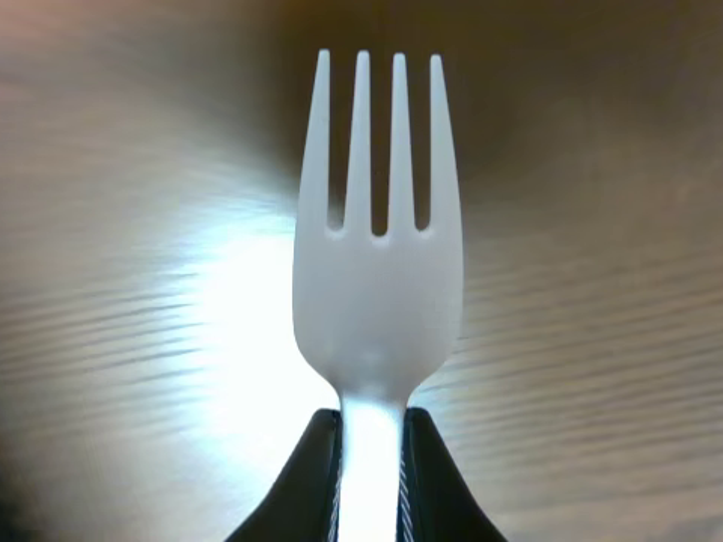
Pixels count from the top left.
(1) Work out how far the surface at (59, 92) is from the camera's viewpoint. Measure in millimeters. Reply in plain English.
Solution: The surface at (59, 92) lies at roughly 120 millimeters from the camera.
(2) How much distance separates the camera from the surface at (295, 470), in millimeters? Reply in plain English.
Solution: From where the picture was taken, the surface at (295, 470) is about 72 millimeters away.
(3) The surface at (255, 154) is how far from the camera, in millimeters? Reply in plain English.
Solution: The z-distance from the camera to the surface at (255, 154) is 126 millimeters.
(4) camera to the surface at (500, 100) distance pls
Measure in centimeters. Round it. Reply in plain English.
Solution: The surface at (500, 100) is at a depth of 12 centimeters.
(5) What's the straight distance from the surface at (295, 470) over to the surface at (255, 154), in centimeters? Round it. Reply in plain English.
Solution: The segment joining the surface at (295, 470) and the surface at (255, 154) has a length of 8 centimeters.
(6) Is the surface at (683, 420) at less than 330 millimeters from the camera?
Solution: yes
